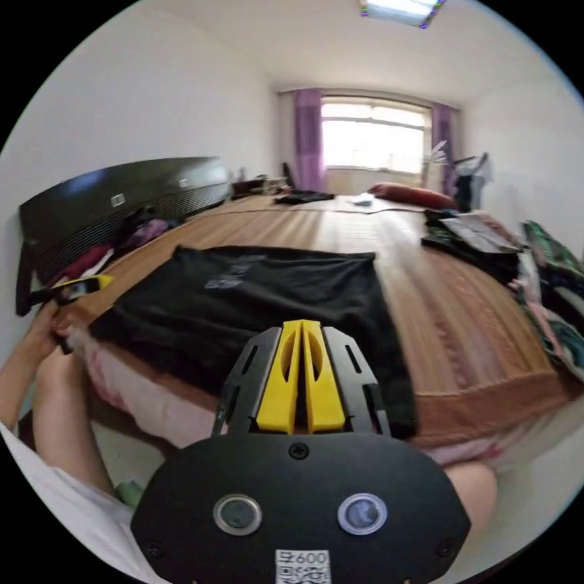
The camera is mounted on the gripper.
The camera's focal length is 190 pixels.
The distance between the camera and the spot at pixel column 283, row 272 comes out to 19.6 in.
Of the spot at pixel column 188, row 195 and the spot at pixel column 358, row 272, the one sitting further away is the spot at pixel column 188, row 195.
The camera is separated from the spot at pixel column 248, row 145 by 111.1 in.
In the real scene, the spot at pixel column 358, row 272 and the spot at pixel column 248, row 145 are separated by 143.1 in, point to point.
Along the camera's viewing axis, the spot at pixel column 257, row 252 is 24.5 in out.
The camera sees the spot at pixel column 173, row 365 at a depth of 10.6 in.
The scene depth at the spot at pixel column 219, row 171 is 88.2 in.
